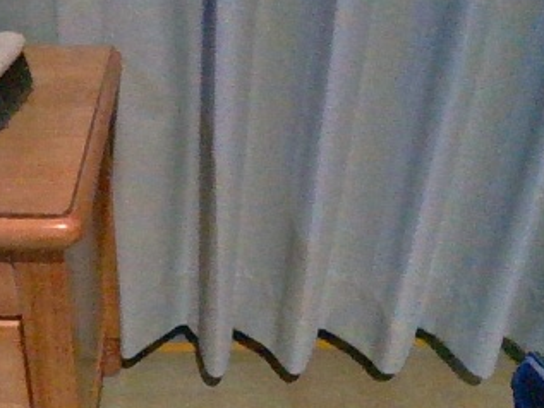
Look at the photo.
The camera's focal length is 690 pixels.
Question: Of the two, pixel x=416, y=300 and pixel x=43, y=21, which one is farther back? Return JSON.
Answer: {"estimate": "pixel x=416, y=300"}

Question: Could you estimate how far pixel x=302, y=42 is from the camera (centimetres)? Return JSON.
Answer: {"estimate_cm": 84.0}

Question: Depth of pixel x=414, y=86 from the viewer (centimetres)? Return JSON.
Answer: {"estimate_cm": 88.8}

Question: Quick one: depth of pixel x=193, y=321 (centimetres)? Return JSON.
Answer: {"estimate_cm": 108.2}

Question: what is distance of pixel x=510, y=50 to the camera
Give it in centimetres. Return JSON.
Answer: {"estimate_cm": 87.5}

Question: Estimate the camera's range to pixel x=270, y=330. Give it in centimetres. Return JSON.
Answer: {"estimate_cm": 109.6}

Question: How distant is pixel x=270, y=330 from pixel x=302, y=42 (centimetres)? Return JSON.
Answer: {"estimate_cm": 47.3}

